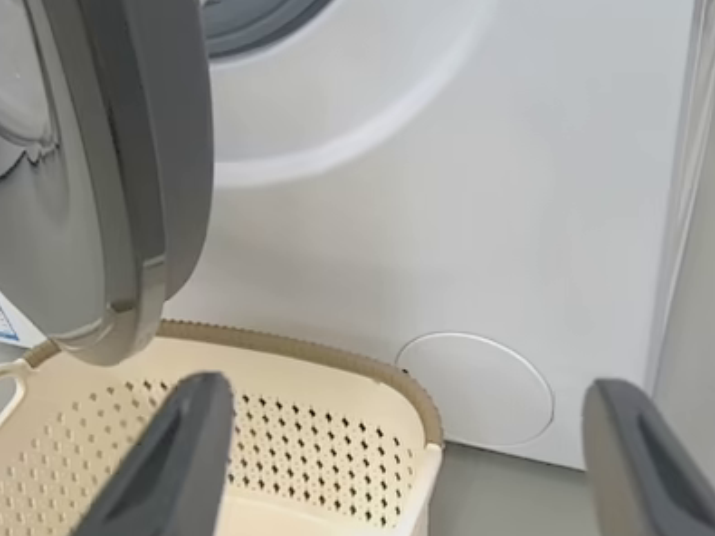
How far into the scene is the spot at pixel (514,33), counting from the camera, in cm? about 39.1 cm
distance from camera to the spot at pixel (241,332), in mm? about 536 mm
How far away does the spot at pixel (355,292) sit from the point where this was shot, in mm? about 532 mm
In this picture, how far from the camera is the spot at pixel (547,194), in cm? about 43.7 cm
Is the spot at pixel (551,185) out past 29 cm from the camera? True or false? true
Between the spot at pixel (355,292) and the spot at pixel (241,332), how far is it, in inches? about 2.8 in
